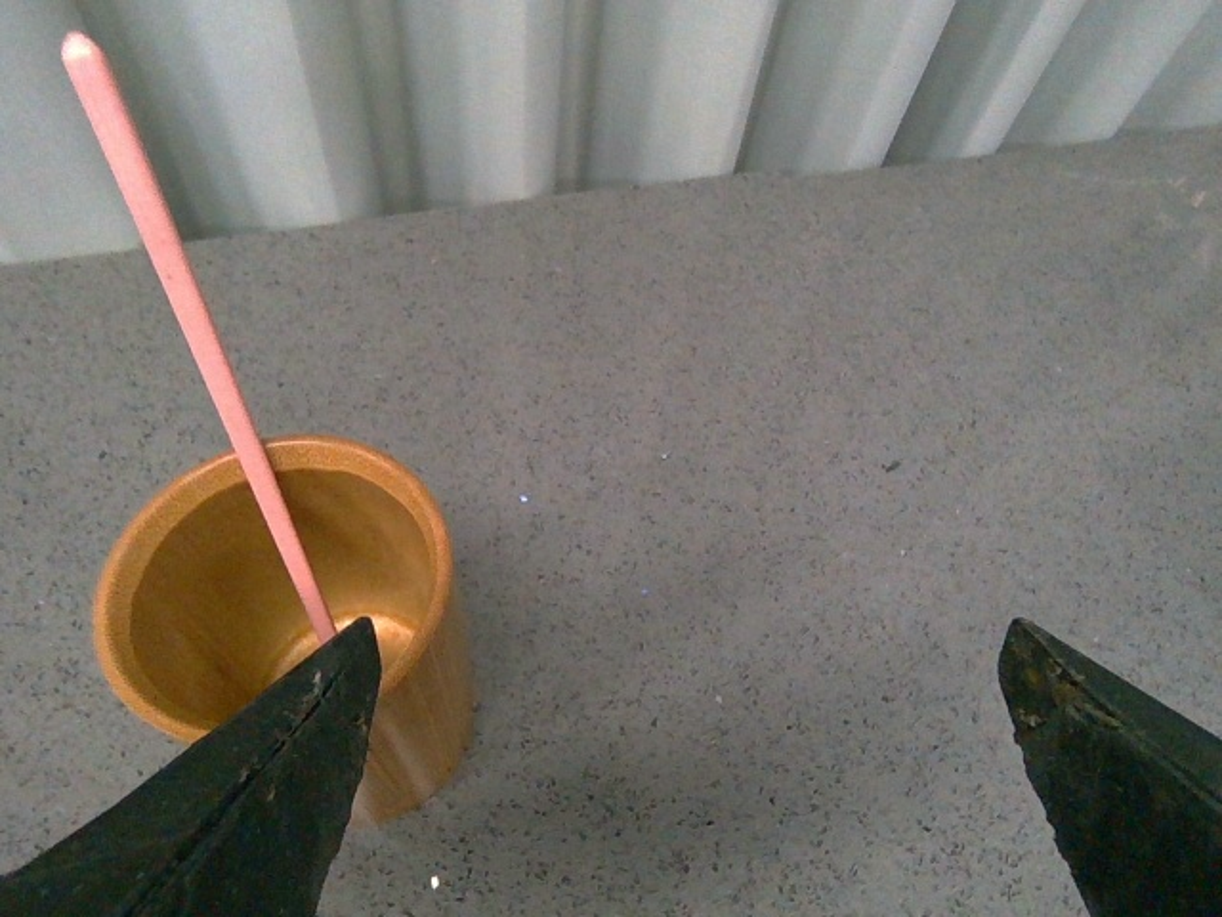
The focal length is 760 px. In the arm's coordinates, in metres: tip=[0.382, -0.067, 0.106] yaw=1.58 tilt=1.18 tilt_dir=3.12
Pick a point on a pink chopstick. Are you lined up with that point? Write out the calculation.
Pink chopstick: pixel (86, 65)
Going straight down, the gripper lands at: (591, 896)
Error right in the picture ≈ -0.113 m
Error up in the picture ≈ 0.109 m
Picture right, in the arm's axes = (cos(yaw), sin(yaw)) = (cos(1.58), sin(1.58)) = (-0.009, 1.000)
Picture up, in the arm's axes = (-sin(yaw), cos(yaw)) = (-1.000, -0.009)
Move = error right × picture right + error up × picture up = -0.113 × (-0.009, 1.000) + 0.109 × (-1.000, -0.009) = (-0.108, -0.114) m
New position = tip + move = (0.382, -0.067) + (-0.108, -0.114) = (0.274, -0.181) m
Length of the move = √((-0.108)² + (-0.114)²) = 0.157 m
Lined up (within 0.02 m)? 0.157 ≥ 0.02, so no
